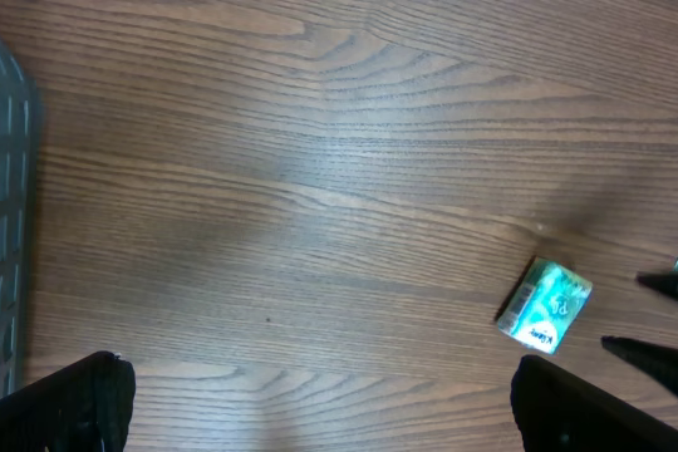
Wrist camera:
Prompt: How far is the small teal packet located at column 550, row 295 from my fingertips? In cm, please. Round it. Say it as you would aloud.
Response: Thirty-three centimetres.

